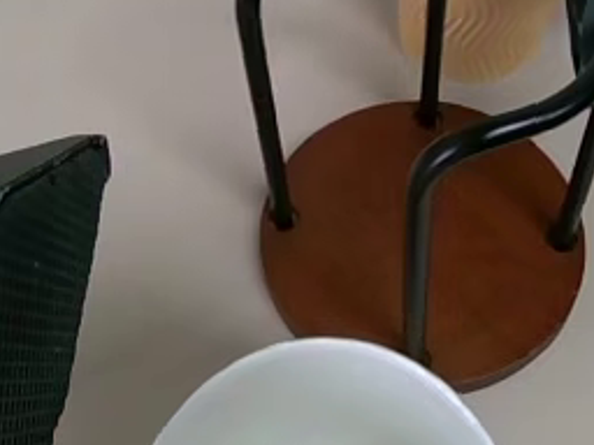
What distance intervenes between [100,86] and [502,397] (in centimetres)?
18.5

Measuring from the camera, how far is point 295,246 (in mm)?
301

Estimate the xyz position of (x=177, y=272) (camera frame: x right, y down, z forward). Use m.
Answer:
(-0.039, 0.016, 0.307)

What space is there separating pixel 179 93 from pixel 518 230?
136 millimetres

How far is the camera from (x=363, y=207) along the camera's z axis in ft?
1.013

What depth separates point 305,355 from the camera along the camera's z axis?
0.200 meters

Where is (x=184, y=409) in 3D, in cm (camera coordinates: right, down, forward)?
(-2.3, 3.8, 19.3)

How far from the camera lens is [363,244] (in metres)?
0.301

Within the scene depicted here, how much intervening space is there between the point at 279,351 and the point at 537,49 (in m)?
0.203

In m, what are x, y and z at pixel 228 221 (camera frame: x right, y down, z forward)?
(-0.023, -0.001, 0.317)

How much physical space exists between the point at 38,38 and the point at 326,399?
220 millimetres

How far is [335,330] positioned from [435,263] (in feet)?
0.130

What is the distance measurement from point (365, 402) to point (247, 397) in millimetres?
26

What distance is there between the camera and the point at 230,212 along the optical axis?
0.319 metres

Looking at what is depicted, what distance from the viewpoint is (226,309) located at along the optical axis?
30.0cm

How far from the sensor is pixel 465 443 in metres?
0.193

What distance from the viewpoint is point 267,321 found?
29.8 centimetres

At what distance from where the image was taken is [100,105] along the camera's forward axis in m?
0.345
